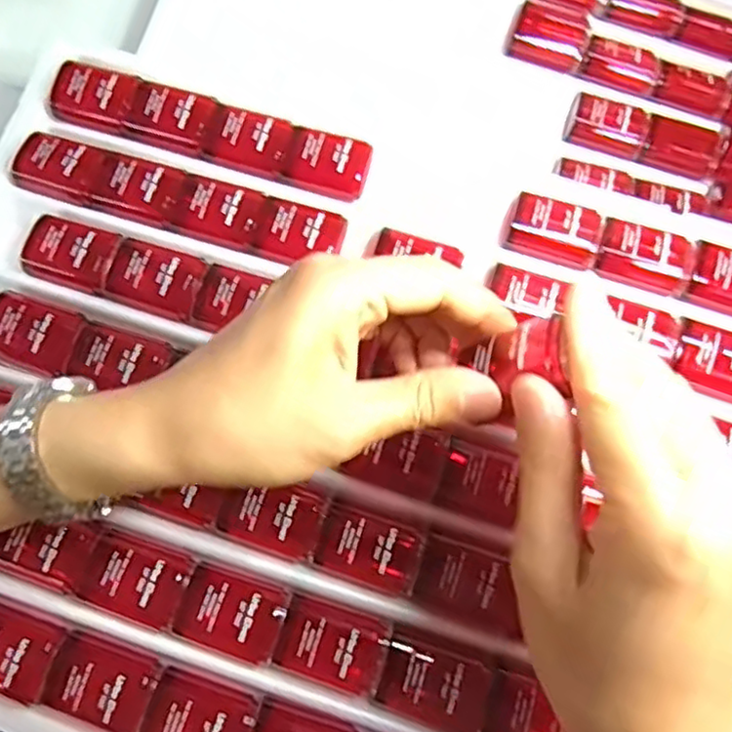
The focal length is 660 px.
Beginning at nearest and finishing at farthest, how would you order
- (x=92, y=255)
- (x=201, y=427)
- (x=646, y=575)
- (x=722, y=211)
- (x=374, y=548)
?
1. (x=646, y=575)
2. (x=201, y=427)
3. (x=374, y=548)
4. (x=92, y=255)
5. (x=722, y=211)

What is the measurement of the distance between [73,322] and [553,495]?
220mm

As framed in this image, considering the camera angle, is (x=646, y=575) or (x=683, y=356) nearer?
(x=646, y=575)

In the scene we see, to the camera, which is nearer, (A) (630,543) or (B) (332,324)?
(A) (630,543)

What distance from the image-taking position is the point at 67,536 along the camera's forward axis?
0.27 m

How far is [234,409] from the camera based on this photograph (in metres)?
0.19

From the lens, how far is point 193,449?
0.19m

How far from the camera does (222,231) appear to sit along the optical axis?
1.017ft

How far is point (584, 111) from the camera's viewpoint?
0.38m

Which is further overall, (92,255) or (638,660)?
(92,255)

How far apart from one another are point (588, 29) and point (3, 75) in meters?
0.35

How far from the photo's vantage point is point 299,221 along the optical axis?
1.020ft

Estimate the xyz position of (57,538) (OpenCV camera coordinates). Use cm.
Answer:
(-12.8, 7.1, 27.0)

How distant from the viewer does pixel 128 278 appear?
30.0 centimetres

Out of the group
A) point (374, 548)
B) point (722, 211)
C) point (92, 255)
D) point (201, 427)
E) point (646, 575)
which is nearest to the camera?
point (646, 575)

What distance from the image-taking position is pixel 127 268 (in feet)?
0.98

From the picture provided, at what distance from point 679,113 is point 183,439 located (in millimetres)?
353

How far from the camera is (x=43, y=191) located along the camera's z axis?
1.049 feet

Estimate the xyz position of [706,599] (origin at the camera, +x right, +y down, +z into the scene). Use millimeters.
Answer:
(83, 57, 166)

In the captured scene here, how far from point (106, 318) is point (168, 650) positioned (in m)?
0.15

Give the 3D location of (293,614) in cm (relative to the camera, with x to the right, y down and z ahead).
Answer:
(-2.9, 9.9, 26.5)

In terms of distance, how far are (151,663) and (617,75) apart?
0.39m

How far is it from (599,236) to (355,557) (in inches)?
7.21
